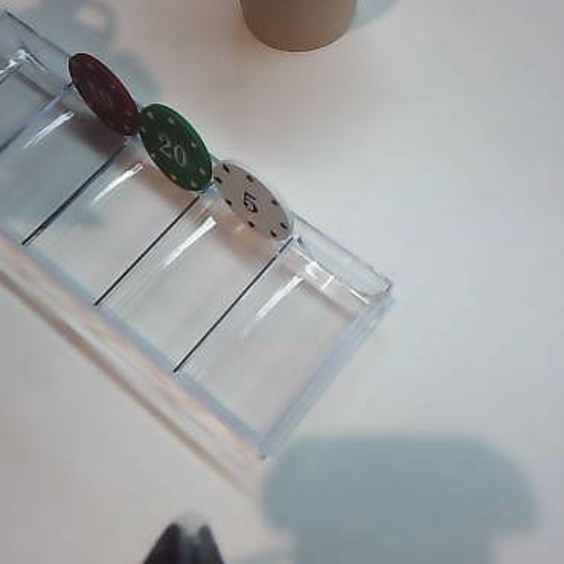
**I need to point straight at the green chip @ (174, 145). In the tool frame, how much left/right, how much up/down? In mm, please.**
It's 26 mm to the left and 23 mm down in the gripper's frame.

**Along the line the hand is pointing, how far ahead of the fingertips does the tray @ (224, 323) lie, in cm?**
15.1 cm.

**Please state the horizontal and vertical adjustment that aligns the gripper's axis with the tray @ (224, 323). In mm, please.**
The in-plane displacement from the gripper axis to the tray @ (224, 323) amounts to 5 mm to the left and 79 mm down.

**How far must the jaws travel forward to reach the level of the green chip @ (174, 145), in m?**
The green chip @ (174, 145) is 0.191 m ahead.

